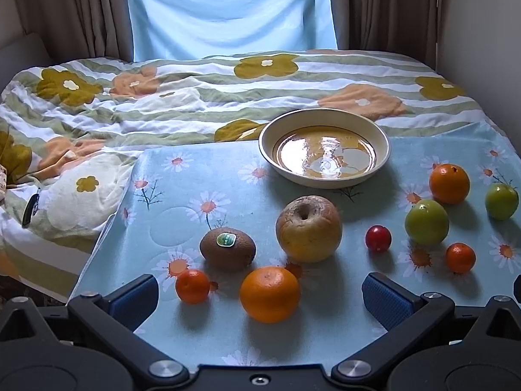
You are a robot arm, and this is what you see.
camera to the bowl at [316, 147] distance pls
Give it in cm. 50 cm
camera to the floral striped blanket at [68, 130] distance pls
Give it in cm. 102 cm
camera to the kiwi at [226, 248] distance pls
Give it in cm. 34 cm
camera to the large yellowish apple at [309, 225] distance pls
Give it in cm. 32 cm
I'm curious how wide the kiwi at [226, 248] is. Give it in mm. 63 mm
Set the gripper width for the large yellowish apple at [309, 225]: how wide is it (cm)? 7 cm
